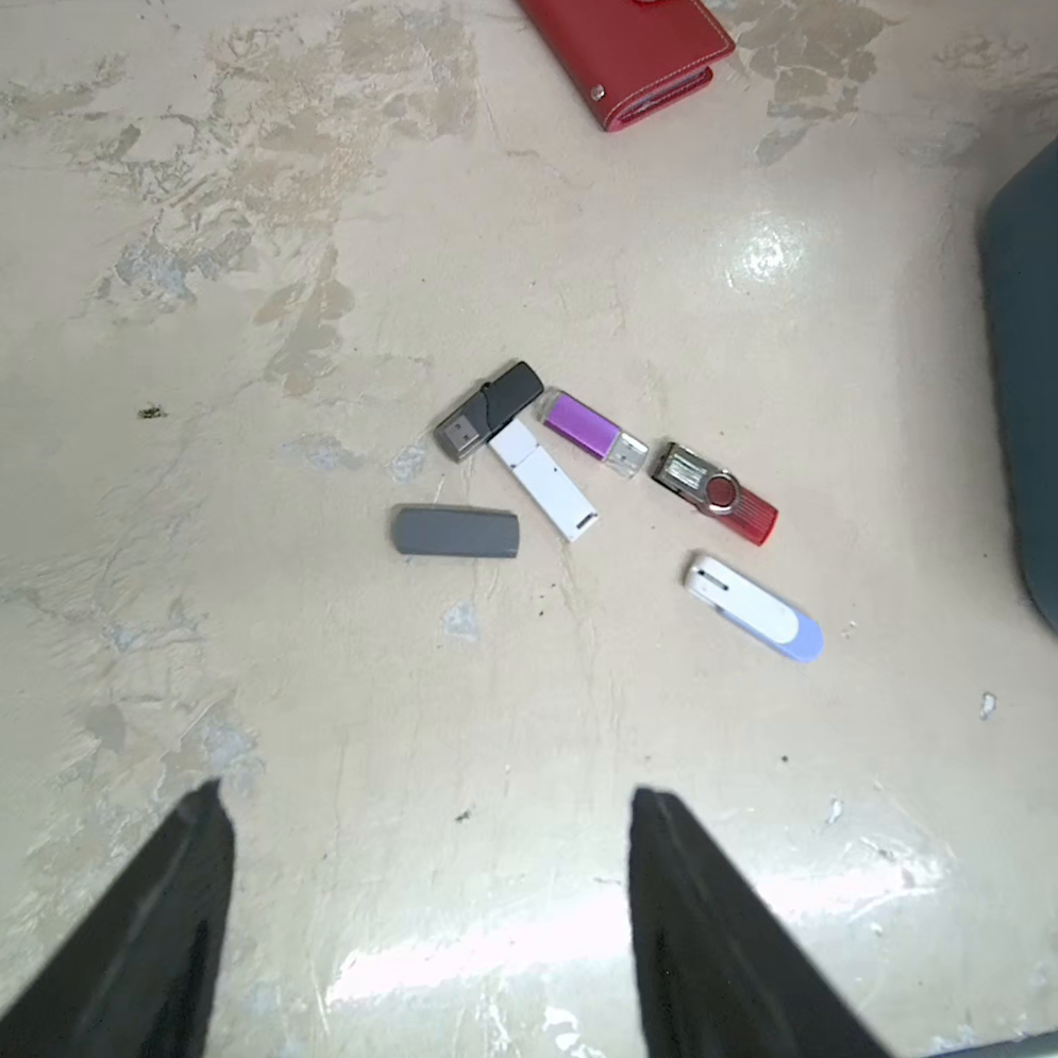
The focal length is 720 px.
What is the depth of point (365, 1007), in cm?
27.2
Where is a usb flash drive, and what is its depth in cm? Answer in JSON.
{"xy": [714, 581], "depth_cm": 31.0}
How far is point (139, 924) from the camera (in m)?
0.07
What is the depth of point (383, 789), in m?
0.29
